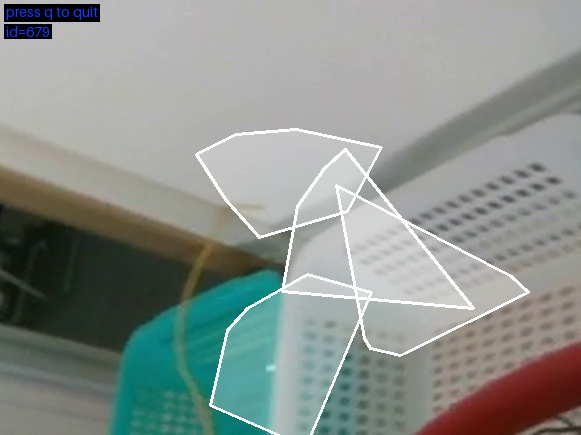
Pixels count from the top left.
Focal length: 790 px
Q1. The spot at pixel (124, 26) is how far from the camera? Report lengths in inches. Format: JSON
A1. {"result_in": 19.4}

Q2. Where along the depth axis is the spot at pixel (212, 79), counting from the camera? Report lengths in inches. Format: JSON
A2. {"result_in": 21.1}

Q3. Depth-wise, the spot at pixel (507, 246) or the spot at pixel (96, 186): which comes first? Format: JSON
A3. {"result": "spot at pixel (507, 246)"}

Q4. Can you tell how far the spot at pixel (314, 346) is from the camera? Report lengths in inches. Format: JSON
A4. {"result_in": 21.2}

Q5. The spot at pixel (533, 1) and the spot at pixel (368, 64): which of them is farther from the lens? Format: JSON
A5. {"result": "spot at pixel (368, 64)"}

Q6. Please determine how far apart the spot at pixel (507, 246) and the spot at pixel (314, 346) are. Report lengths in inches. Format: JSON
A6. {"result_in": 5.9}

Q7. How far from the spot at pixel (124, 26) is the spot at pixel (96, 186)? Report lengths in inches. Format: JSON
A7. {"result_in": 9.3}

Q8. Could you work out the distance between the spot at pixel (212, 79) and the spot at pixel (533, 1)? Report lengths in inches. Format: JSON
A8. {"result_in": 8.5}

